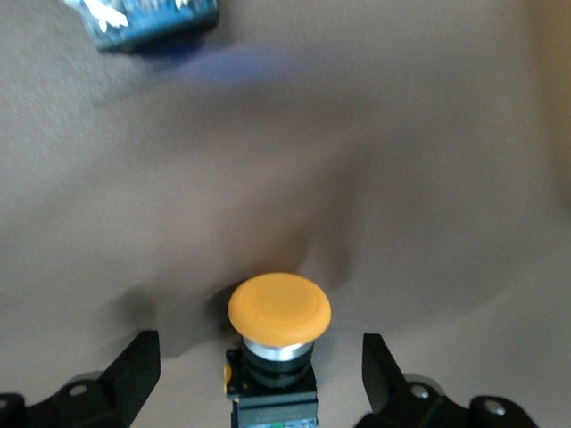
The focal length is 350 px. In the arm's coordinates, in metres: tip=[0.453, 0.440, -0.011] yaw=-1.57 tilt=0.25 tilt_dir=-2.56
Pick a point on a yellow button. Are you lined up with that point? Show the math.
Yellow button: pixel (277, 309)
Where the gripper would land: (265, 340)
Error right in the image ≈ 0.003 m
Error up in the image ≈ 0.034 m
Image right, in the arm's axes = (cos(yaw), sin(yaw)) = (cos(-1.57), sin(-1.57)) = (0.001, -1.000)
Image up, in the arm's axes = (-sin(yaw), cos(yaw)) = (1.000, 0.001)
Move = error right × image right + error up × image up = 0.003 × (0.001, -1.000) + 0.034 × (1.000, 0.001) = (0.034, -0.003) m
New position = tip + move = (0.453, 0.440) + (0.034, -0.003) = (0.487, 0.437) m
Distance to move = √(0.034² + (-0.003)²) = 0.034 m
Lined up (within 0.02 m)? 0.034 ≥ 0.02, so no
